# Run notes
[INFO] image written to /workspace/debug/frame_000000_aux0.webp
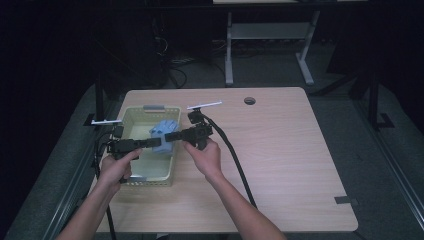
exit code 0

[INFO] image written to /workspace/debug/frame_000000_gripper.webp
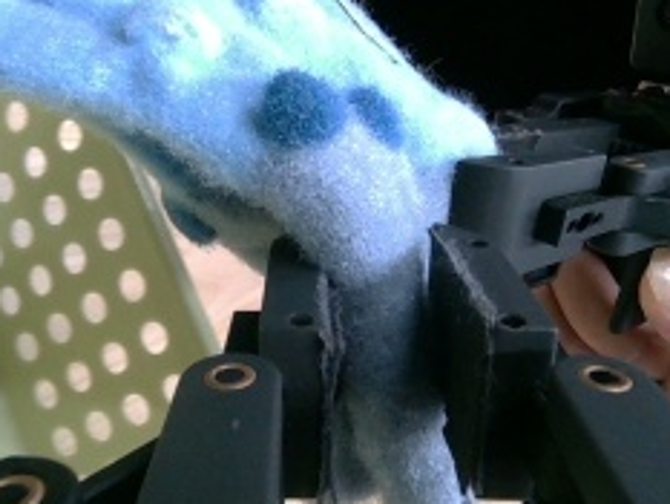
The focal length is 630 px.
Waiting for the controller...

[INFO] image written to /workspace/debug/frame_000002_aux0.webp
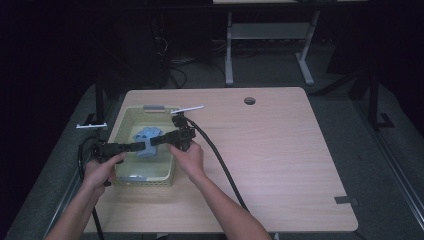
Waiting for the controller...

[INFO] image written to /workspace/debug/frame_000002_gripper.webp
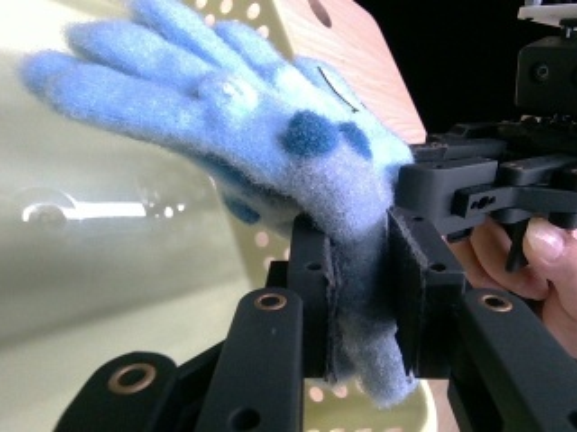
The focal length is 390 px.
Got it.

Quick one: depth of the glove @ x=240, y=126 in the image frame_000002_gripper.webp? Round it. Approx. 9 centimeters.
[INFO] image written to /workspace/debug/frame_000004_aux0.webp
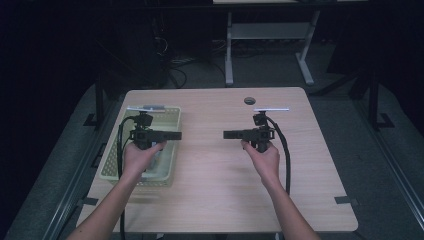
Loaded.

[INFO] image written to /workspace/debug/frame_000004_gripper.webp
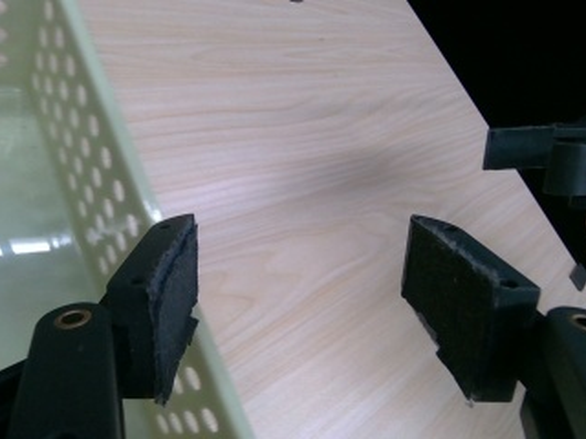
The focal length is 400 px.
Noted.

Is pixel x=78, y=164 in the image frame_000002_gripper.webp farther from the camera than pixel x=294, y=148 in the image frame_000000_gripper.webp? Yes.
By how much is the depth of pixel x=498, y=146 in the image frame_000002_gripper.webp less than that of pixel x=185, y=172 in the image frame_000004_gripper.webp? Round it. 8 centimeters.
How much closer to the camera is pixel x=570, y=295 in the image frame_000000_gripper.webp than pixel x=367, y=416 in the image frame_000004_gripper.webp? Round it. 6 centimeters.
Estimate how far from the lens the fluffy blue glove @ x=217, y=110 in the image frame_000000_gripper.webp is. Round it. Approx. 8 centimeters.
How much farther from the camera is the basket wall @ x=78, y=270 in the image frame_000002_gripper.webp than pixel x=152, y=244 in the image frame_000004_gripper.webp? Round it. 9 centimeters.
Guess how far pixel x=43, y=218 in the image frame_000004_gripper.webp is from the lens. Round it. Approx. 19 centimeters.
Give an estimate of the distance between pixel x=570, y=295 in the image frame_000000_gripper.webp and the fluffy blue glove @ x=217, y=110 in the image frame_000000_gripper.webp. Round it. Approx. 15 centimeters.
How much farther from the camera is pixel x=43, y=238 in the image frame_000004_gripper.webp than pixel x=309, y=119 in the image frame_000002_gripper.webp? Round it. 10 centimeters.
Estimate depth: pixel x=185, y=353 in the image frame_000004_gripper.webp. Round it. Approx. 14 centimeters.
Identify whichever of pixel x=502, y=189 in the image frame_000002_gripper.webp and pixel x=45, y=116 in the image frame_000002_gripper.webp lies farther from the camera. Pixel x=45, y=116 in the image frame_000002_gripper.webp.
